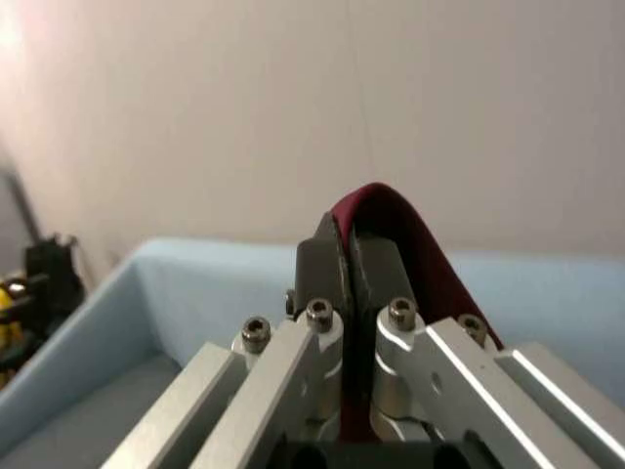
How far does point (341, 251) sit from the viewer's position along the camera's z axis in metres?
0.116

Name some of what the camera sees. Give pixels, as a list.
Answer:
- red cloth (391, 220)
